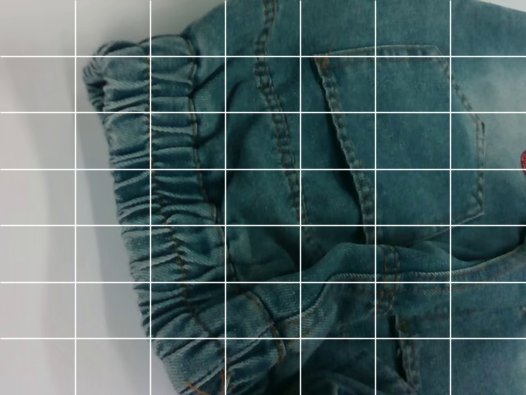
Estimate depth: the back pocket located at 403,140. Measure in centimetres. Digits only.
29.7
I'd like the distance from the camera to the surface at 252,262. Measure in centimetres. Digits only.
22.1
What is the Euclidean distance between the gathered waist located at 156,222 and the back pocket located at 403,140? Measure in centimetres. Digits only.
16.4
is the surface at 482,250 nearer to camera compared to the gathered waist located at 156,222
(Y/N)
N
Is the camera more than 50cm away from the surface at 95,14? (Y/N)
N
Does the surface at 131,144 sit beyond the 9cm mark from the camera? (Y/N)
Y
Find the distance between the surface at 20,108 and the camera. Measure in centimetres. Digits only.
19.9
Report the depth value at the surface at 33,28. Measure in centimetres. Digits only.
20.9
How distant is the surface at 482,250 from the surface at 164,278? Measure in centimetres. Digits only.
20.8
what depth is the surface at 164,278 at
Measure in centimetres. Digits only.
20.2
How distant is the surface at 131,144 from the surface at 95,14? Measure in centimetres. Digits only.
6.6
